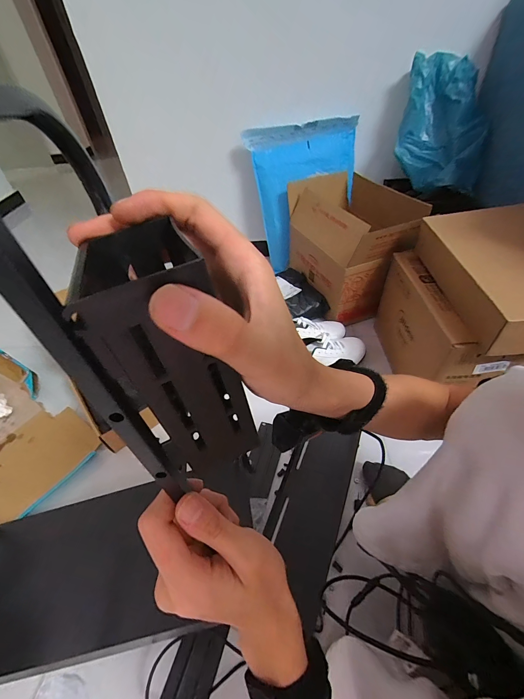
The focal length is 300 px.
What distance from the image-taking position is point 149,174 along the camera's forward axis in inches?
45.85

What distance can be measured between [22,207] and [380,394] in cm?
255.2

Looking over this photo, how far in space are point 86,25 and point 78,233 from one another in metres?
1.139

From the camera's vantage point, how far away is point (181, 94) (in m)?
0.922

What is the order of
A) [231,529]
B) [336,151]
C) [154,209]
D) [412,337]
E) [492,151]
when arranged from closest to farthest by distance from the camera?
[154,209] < [231,529] < [412,337] < [492,151] < [336,151]

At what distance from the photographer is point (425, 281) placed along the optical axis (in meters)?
0.690

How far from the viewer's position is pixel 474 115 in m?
0.846

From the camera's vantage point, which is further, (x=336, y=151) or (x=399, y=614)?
(x=336, y=151)

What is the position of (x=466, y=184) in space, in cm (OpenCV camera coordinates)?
(59.7, -48.2, 86.9)

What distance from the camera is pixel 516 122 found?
0.765m

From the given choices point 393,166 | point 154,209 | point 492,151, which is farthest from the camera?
point 393,166

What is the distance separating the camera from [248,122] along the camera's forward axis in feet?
3.322

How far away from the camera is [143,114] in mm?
984

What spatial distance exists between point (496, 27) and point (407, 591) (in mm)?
1257

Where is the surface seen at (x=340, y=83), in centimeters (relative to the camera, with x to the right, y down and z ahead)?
(21.0, -71.0, 79.4)

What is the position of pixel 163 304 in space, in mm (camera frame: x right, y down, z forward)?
(-35, -16, 105)

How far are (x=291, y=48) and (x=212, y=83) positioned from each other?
321 mm

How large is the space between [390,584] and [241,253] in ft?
1.842

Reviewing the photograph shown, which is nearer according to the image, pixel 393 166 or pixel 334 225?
pixel 334 225

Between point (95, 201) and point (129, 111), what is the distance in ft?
3.591

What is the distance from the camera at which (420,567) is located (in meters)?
0.419

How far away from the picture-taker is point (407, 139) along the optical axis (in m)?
0.909

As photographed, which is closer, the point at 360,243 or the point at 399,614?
the point at 399,614
